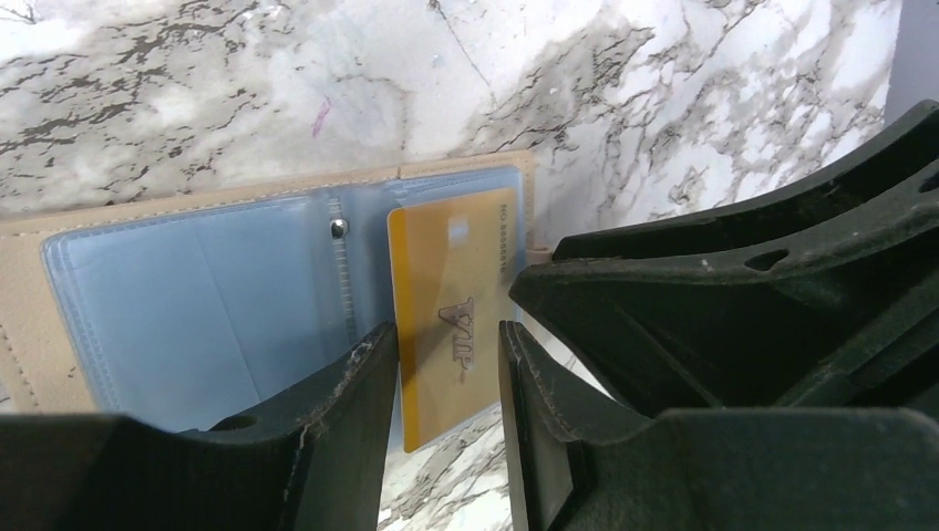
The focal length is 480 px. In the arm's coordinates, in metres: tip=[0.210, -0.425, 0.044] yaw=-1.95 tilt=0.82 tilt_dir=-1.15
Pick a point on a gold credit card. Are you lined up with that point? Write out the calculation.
Gold credit card: pixel (451, 235)
Spot straight below the gripper: (443, 327)
Gap right in the image ≈ 0.003 m
Gap up in the image ≈ 0.030 m
Image right, in the arm's axes = (cos(yaw), sin(yaw)) = (cos(-1.95), sin(-1.95)) = (-0.370, -0.929)
Image up, in the arm's axes = (-sin(yaw), cos(yaw)) = (0.929, -0.370)
Move = gap right × image right + gap up × image up = 0.003 × (-0.370, -0.929) + 0.030 × (0.929, -0.370) = (0.027, -0.014) m
New position = tip + move = (0.210, -0.425) + (0.027, -0.014) = (0.237, -0.439) m
Distance to move = √(0.027² + (-0.014)²) = 0.030 m
Lined up (within 0.02 m)? 0.030 ≥ 0.02, so no
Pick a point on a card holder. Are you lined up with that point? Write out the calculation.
Card holder: pixel (219, 299)
Spot straight below the gripper: (443, 327)
Gap right in the image ≈ -0.060 m
Gap up in the image ≈ 0.021 m
Image right, in the arm's axes = (cos(yaw), sin(yaw)) = (cos(-1.95), sin(-1.95)) = (-0.370, -0.929)
Image up, in the arm's axes = (-sin(yaw), cos(yaw)) = (0.929, -0.370)
Move = gap right × image right + gap up × image up = -0.060 × (-0.370, -0.929) + 0.021 × (0.929, -0.370) = (0.042, 0.048) m
New position = tip + move = (0.210, -0.425) + (0.042, 0.048) = (0.252, -0.377) m
Distance to move = √(0.042² + 0.048²) = 0.064 m
Lined up (within 0.02 m)? 0.064 ≥ 0.02, so no
